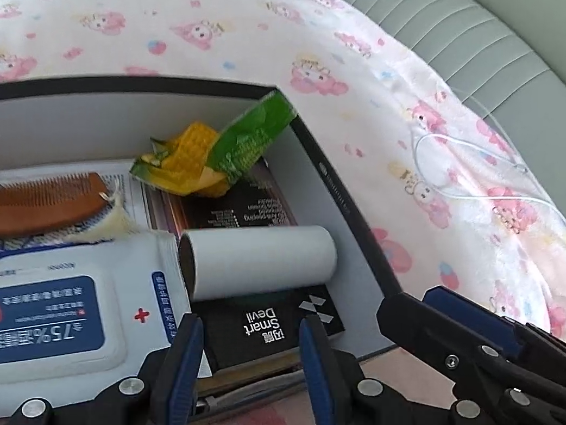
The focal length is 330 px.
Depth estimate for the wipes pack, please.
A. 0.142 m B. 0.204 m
A.
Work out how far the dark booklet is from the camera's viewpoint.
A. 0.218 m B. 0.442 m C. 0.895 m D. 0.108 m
A.
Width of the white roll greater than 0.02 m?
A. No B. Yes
B.
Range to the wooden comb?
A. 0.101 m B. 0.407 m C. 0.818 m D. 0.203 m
D.
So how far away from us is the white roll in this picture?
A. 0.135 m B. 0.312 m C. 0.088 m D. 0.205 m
D.
